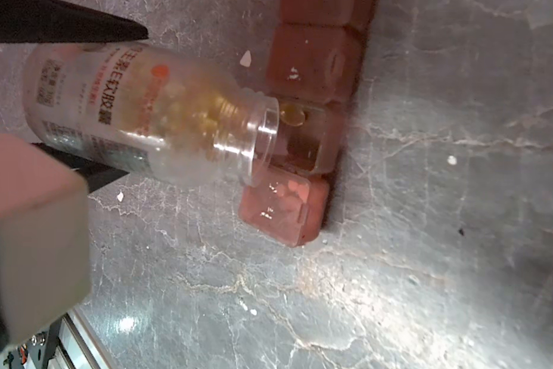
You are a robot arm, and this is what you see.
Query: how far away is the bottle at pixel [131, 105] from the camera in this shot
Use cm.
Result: 14.6
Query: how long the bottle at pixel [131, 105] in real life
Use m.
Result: 0.097
